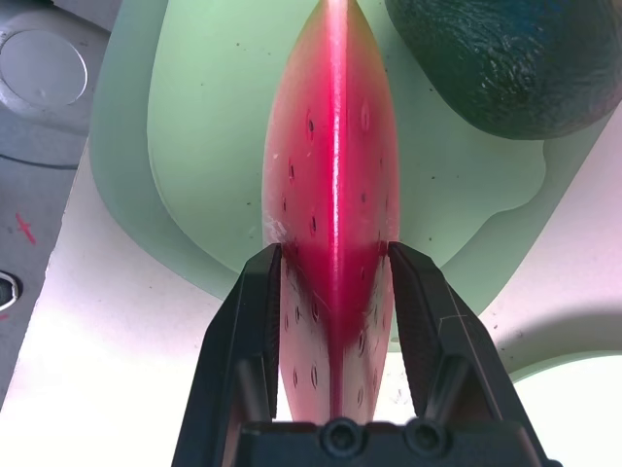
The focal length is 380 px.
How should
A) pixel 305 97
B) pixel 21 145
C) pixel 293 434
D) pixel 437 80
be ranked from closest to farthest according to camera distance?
pixel 293 434, pixel 305 97, pixel 437 80, pixel 21 145

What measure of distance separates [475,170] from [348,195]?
0.344ft

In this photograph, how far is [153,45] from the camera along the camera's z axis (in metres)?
0.17

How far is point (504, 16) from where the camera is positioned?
0.13 m

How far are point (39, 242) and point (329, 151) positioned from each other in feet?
3.94

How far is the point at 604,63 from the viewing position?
0.12m

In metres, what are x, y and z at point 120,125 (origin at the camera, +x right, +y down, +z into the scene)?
(-0.086, -0.050, 0.177)

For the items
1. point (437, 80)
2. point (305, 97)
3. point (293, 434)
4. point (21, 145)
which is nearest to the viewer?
point (293, 434)

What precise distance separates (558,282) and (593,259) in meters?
0.02

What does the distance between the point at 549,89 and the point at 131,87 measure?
0.17 m

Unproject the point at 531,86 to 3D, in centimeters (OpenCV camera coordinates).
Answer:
(7.8, -5.1, 13.1)

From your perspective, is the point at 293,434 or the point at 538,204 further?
the point at 538,204

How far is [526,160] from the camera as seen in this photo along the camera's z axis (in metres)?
0.17

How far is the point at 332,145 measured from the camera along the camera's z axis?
9.4 centimetres

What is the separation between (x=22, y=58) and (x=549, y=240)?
40.3cm

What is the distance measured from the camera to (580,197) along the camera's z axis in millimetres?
167

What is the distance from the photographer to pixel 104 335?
0.20 metres

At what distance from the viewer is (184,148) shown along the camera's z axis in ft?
0.57

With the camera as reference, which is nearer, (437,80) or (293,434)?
(293,434)

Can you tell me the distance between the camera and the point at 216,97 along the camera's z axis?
0.552 feet

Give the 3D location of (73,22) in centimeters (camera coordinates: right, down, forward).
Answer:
(-18.6, -16.8, 30.3)

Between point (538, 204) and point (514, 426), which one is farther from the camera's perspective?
point (538, 204)

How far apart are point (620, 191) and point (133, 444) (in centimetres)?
28.0
